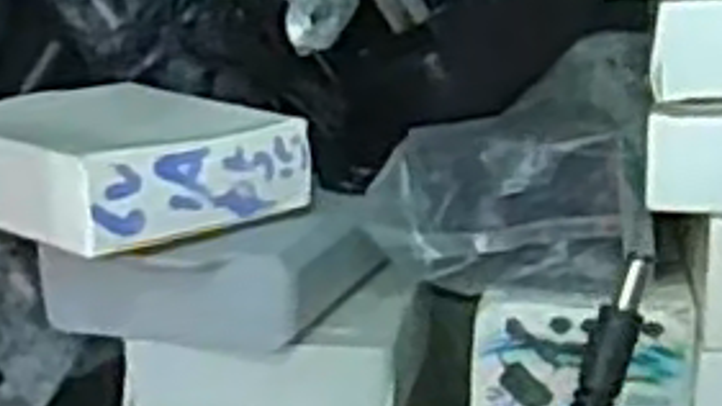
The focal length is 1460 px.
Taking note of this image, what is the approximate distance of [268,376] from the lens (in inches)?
17.37

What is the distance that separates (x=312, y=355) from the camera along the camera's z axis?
0.439m

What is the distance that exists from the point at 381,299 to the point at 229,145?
0.081m

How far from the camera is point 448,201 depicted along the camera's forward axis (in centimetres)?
47.0

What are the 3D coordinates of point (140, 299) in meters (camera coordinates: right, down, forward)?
(-0.065, 0.029, 0.442)

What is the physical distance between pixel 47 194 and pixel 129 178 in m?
0.026

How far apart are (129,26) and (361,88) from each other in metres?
0.091

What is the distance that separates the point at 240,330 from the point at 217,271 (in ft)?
0.074

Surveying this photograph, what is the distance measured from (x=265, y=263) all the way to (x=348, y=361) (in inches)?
1.60

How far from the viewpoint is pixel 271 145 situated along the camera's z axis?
1.445 feet

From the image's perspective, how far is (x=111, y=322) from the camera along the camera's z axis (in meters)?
0.450

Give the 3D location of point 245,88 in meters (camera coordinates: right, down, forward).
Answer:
(-0.041, -0.041, 0.533)

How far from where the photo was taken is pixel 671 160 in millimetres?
419

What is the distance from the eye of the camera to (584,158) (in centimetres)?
45.1

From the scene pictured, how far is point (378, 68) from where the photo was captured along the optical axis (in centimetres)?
49.4

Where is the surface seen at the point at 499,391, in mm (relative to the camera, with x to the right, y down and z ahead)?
(44, 60, 457)

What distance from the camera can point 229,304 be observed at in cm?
43.1
